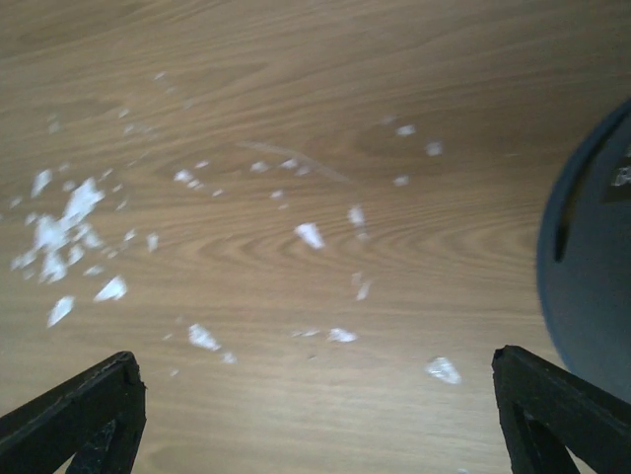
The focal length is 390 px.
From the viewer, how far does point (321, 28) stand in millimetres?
262

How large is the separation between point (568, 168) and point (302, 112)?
0.546ft

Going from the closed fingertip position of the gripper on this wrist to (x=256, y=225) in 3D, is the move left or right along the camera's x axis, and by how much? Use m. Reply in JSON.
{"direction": "left", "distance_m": 0.044}

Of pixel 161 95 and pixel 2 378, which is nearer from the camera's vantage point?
pixel 161 95

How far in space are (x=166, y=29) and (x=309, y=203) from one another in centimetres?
19.1

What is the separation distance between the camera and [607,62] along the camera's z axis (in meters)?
0.206

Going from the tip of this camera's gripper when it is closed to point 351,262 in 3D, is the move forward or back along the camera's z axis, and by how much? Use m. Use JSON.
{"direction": "forward", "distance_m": 0.158}

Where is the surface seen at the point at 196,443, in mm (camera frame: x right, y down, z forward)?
(-93, 158, 295)

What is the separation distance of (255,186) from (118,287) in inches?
6.00

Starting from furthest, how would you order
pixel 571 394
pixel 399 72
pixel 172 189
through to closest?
pixel 172 189 > pixel 399 72 > pixel 571 394

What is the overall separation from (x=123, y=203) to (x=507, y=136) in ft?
0.956

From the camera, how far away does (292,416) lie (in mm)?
267

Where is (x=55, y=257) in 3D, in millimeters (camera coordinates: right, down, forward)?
(-239, 17, 349)

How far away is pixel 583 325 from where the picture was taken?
0.671 feet

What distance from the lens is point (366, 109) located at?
0.823 ft

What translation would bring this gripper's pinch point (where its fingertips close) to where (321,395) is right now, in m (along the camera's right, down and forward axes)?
(0.003, 0.073, 0.164)

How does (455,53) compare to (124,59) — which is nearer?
(455,53)

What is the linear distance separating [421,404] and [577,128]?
0.183 meters

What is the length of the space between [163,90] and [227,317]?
7.39 inches

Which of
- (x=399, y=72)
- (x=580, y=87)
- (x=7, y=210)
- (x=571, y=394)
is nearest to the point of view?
(x=571, y=394)

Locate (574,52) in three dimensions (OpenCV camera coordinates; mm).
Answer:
(142, -103, 211)

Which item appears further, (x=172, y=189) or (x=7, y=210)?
(x=7, y=210)

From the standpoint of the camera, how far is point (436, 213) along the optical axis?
235 mm

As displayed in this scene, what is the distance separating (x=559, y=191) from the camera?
212 millimetres

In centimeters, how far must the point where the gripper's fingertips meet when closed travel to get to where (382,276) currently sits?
15.7

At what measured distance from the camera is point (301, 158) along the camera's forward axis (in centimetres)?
26.6

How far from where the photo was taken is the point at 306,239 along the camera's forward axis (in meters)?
0.265
